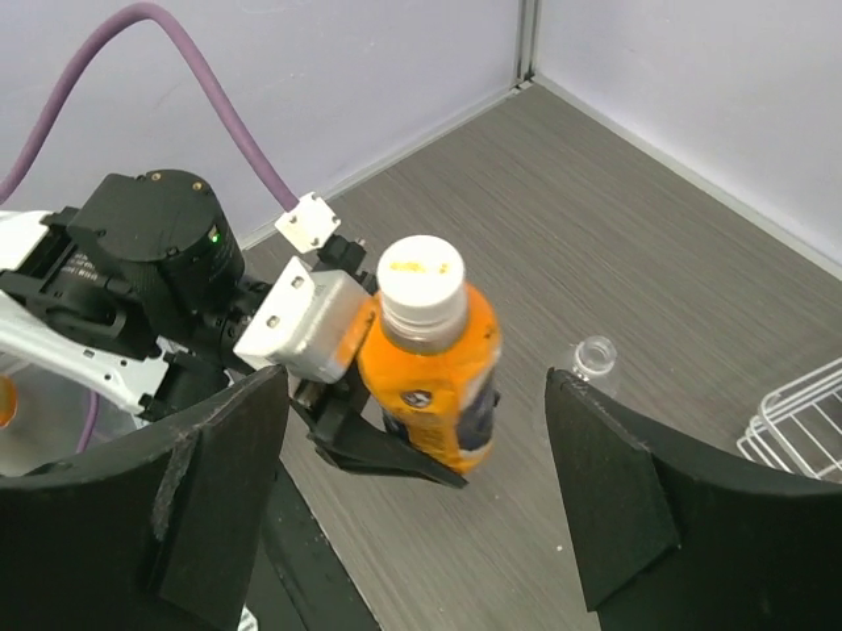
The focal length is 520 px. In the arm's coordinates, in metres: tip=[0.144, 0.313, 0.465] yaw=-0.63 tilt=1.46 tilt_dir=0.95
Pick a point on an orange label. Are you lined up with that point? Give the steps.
Orange label: pixel (428, 381)
Where the gripper would land if it went straight down: (464, 572)
Error right in the picture ≈ 0.000 m
Error up in the picture ≈ 0.020 m
Picture right, in the arm's axes = (cos(yaw), sin(yaw)) = (cos(-0.63), sin(-0.63)) = (0.808, -0.589)
Picture up, in the arm's axes = (-sin(yaw), cos(yaw)) = (0.589, 0.808)
Move = error right × picture right + error up × picture up = 0.000 × (0.808, -0.589) + 0.020 × (0.589, 0.808) = (0.012, 0.016) m
Target = tip + move = (0.144, 0.313) + (0.012, 0.016) = (0.156, 0.329) m
Length of the move = √(0.012² + 0.016²) = 0.02000 m
Lined up (within 0.02 m)? 0.02000 ≥ 0.02, so no
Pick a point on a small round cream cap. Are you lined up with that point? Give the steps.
Small round cream cap: pixel (421, 276)
Where the gripper would land if it went straight down: (464, 572)
Error right in the picture ≈ 0.001 m
Error up in the picture ≈ 0.037 m
Picture right, in the arm's axes = (cos(yaw), sin(yaw)) = (cos(-0.63), sin(-0.63)) = (0.808, -0.589)
Picture up, in the arm's axes = (-sin(yaw), cos(yaw)) = (0.589, 0.808)
Move = error right × picture right + error up × picture up = 0.001 × (0.808, -0.589) + 0.037 × (0.589, 0.808) = (0.023, 0.029) m
Target = tip + move = (0.144, 0.313) + (0.023, 0.029) = (0.167, 0.342) m
Length of the move = √(0.023² + 0.029²) = 0.037 m
Lined up (within 0.02 m)? 0.037 ≥ 0.02, so no
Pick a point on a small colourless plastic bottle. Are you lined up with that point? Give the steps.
Small colourless plastic bottle: pixel (595, 356)
Where the gripper would land if it went straight down: (464, 572)
Error right in the picture ≈ 0.120 m
Error up in the picture ≈ 0.138 m
Picture right, in the arm's axes = (cos(yaw), sin(yaw)) = (cos(-0.63), sin(-0.63)) = (0.808, -0.589)
Picture up, in the arm's axes = (-sin(yaw), cos(yaw)) = (0.589, 0.808)
Move = error right × picture right + error up × picture up = 0.120 × (0.808, -0.589) + 0.138 × (0.589, 0.808) = (0.178, 0.041) m
Target = tip + move = (0.144, 0.313) + (0.178, 0.041) = (0.322, 0.354) m
Length of the move = √(0.178² + 0.041²) = 0.183 m
Lined up (within 0.02 m)? 0.183 ≥ 0.02, so no
